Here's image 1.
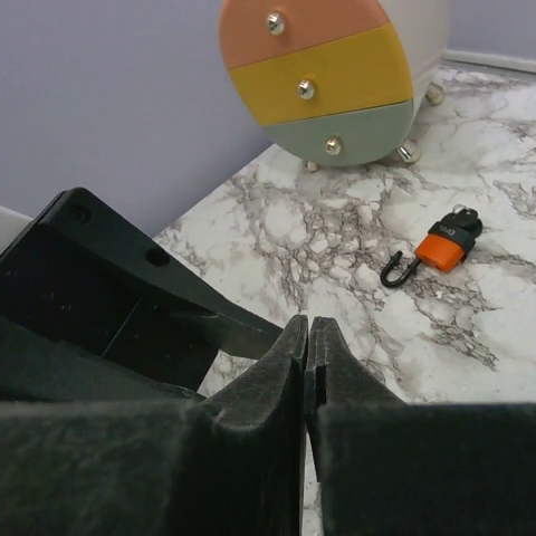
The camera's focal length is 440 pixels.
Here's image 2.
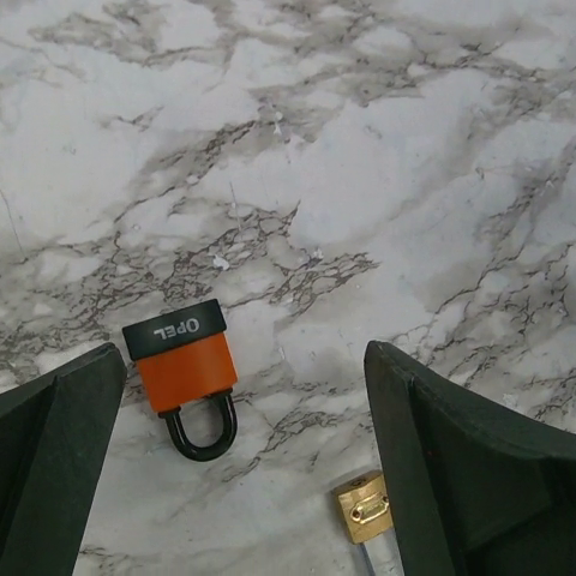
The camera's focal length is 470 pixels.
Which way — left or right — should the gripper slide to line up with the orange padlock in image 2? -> Left.
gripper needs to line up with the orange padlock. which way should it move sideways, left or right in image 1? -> Right.
